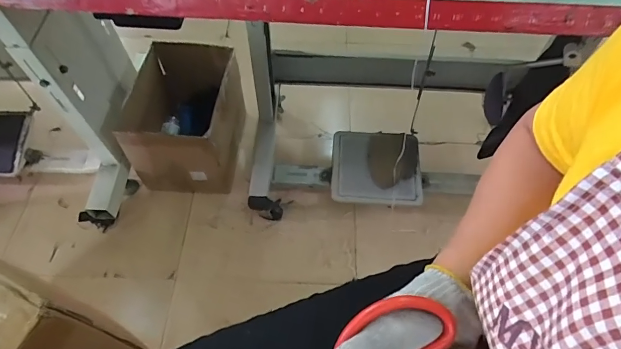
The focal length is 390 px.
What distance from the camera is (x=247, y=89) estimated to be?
126.6 centimetres

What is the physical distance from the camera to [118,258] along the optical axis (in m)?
1.083

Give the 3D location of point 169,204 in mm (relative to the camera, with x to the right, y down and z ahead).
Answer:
(-418, 90, 1171)

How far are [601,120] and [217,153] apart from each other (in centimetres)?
92.5

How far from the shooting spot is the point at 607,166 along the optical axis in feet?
0.630

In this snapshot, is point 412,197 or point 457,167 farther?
point 457,167

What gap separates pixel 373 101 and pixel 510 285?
1034 millimetres

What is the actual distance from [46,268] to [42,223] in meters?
0.153

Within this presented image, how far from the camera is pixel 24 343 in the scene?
0.414m

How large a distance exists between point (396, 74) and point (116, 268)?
95.3 centimetres

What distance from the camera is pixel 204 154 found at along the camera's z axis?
102.8 cm

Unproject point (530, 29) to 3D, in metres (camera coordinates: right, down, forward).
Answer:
(0.299, -0.197, 0.536)

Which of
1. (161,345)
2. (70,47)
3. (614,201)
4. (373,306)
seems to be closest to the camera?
(614,201)

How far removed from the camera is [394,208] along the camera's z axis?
1.166 m

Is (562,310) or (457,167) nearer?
(562,310)

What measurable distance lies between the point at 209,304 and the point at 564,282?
98.5 cm

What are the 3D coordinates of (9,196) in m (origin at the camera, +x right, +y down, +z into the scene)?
(-0.942, 0.069, 1.235)

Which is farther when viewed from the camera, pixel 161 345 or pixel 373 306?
pixel 161 345

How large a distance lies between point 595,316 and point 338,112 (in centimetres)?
125.5

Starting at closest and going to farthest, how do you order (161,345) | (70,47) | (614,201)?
(614,201) → (70,47) → (161,345)

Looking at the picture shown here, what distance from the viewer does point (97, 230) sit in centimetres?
112.1

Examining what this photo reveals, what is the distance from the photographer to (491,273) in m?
0.259

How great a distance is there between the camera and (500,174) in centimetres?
37.3
